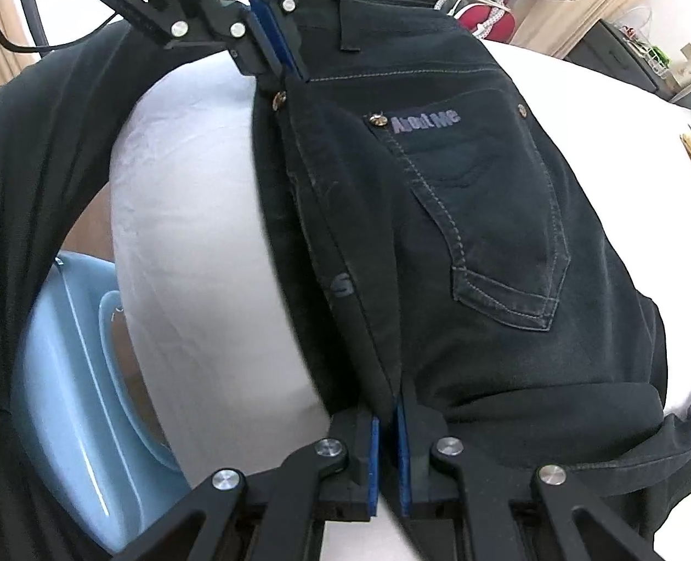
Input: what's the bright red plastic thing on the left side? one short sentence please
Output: the plastic thing on the left is actually light blue, not red.
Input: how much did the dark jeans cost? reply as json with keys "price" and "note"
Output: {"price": null, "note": "can't tell the price from the photo"}
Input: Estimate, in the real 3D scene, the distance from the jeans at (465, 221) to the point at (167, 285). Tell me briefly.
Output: Straight line: 5.2 inches.
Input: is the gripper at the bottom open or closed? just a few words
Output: closed, or very nearly
